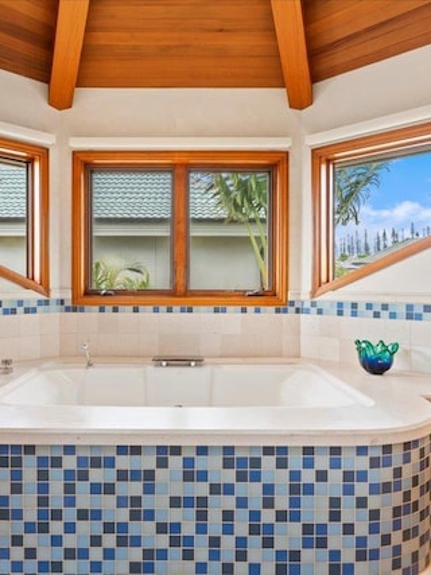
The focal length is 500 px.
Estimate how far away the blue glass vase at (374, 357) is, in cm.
271.8
